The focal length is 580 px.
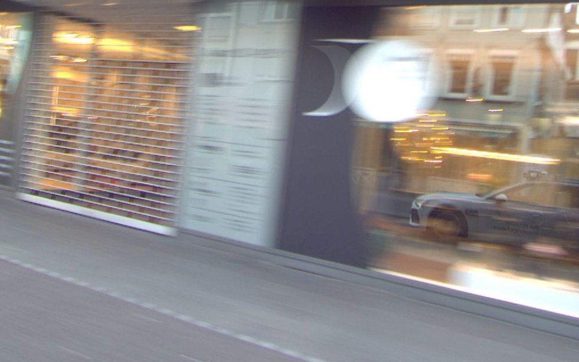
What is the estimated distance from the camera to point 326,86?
21.2 feet

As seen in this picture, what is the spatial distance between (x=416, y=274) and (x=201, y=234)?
2.68 meters

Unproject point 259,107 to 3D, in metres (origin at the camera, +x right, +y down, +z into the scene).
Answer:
(-0.36, -0.86, 6.94)

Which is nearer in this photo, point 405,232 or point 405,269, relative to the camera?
point 405,269

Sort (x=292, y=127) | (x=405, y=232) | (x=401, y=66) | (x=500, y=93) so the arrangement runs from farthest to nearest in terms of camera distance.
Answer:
1. (x=500, y=93)
2. (x=405, y=232)
3. (x=292, y=127)
4. (x=401, y=66)

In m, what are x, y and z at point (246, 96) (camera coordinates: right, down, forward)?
(-0.52, -1.00, 7.02)

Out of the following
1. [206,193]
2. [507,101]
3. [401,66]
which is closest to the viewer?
[401,66]

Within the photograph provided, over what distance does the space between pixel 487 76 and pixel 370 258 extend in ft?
18.6

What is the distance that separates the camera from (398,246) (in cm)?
903

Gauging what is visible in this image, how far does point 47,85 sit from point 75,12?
1.76 meters

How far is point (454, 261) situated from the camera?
8.38m

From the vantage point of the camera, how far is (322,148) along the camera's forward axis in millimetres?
6552

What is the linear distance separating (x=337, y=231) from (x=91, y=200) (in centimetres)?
387

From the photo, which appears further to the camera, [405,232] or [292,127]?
[405,232]

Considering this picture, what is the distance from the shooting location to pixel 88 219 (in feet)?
27.2

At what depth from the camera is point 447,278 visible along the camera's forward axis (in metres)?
7.10

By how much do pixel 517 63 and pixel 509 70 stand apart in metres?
1.01

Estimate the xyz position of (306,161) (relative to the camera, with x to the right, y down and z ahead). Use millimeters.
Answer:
(188, -218, 6657)

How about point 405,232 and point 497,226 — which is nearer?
point 497,226

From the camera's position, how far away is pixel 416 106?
20.0 ft

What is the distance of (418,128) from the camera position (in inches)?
409

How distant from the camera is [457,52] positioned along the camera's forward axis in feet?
28.2

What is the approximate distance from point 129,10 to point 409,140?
21.6 ft
